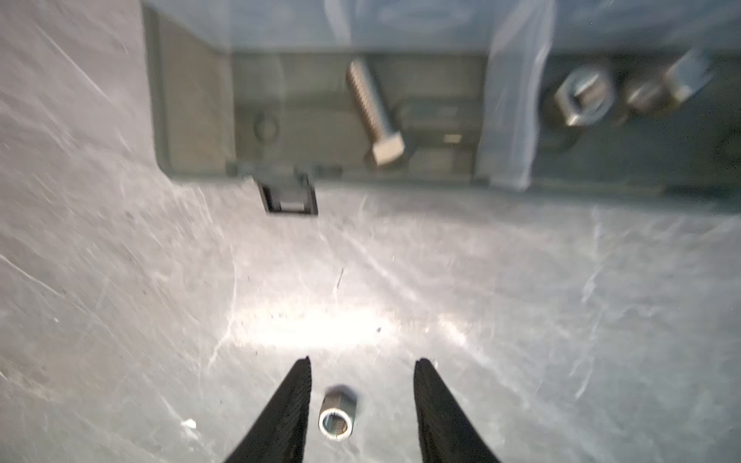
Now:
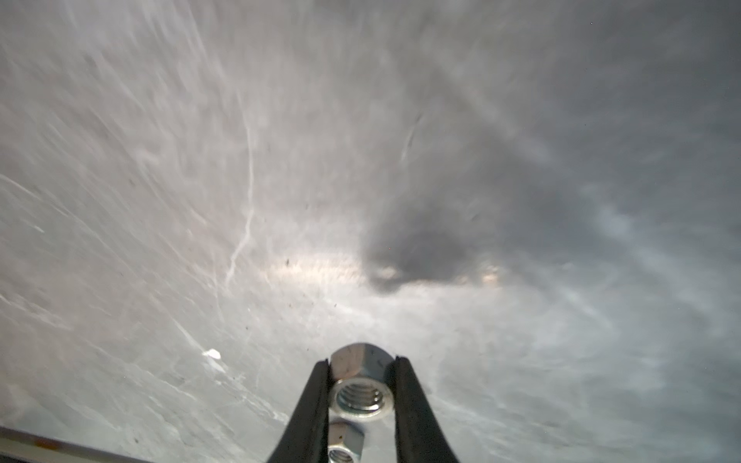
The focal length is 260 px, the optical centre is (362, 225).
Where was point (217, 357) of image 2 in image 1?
[193, 426]
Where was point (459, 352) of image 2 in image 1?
[376, 420]
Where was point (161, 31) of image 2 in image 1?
[183, 206]
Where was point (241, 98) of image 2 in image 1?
[232, 248]
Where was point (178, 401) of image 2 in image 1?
out of view
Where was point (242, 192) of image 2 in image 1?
[227, 304]
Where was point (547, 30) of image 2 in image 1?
[408, 234]
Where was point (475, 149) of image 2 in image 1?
[376, 290]
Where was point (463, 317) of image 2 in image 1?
[377, 394]
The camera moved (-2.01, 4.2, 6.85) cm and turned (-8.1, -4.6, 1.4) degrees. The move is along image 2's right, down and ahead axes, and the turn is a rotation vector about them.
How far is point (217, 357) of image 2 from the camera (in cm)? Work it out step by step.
Same point in image 1: (193, 426)
Lens distortion: small, but non-square pixels can throw off triangulation
Depth by eye: about 16.5 cm
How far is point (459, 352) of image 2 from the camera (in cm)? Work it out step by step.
Same point in image 1: (376, 420)
Lens distortion: small, but non-square pixels can throw off triangulation
Depth by eye: about 13.0 cm
